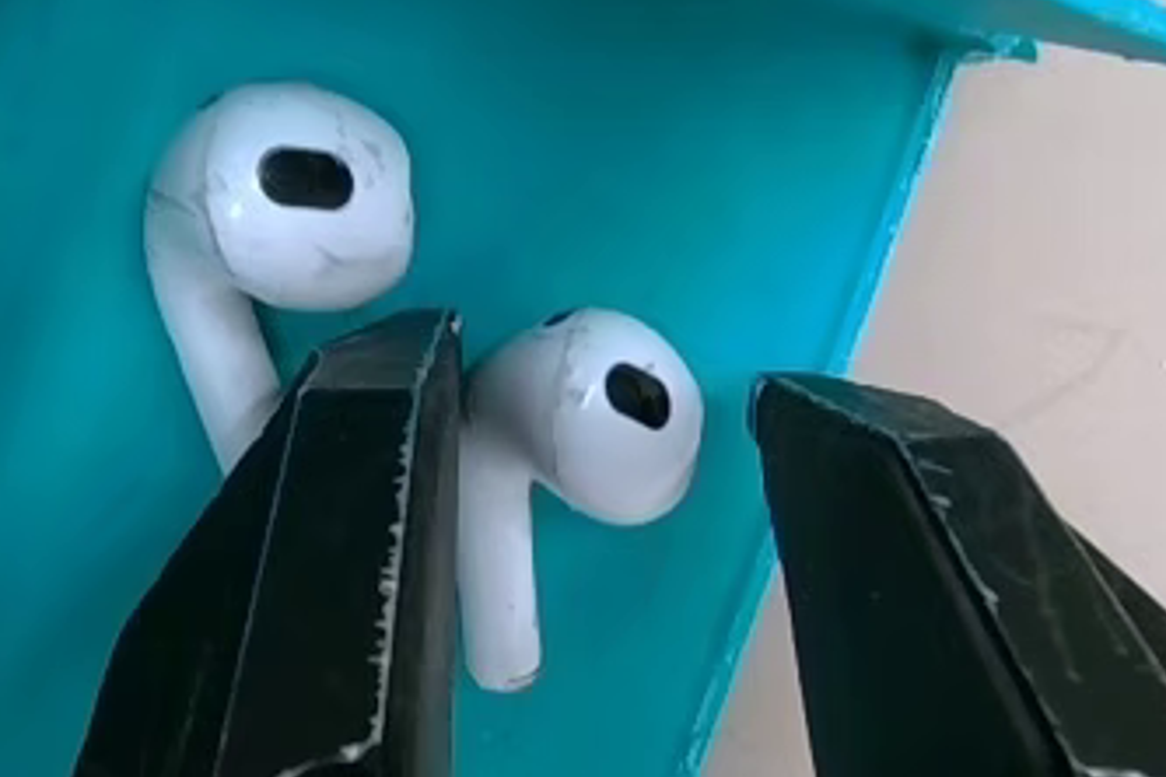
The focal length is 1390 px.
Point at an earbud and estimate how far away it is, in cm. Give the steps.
Position in the image: (278, 204)
Edges: (171, 337), (373, 113)
Span in the image = √((373 − 171)² + (337 − 113)²) = 302 px
Physical span ≈ 2.0 cm
Depth = focal length × physical span / span in the image = 1390 × 2.0 / 302 = 9.2 cm
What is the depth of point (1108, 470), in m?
0.128
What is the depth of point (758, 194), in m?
0.108
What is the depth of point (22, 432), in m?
0.099
